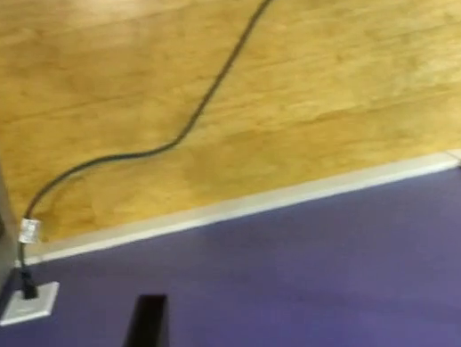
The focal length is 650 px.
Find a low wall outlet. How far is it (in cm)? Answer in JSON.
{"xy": [24, 310], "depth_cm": 104.5}
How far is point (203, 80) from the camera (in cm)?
126.5
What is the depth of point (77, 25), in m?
1.199
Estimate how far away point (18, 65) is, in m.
1.210
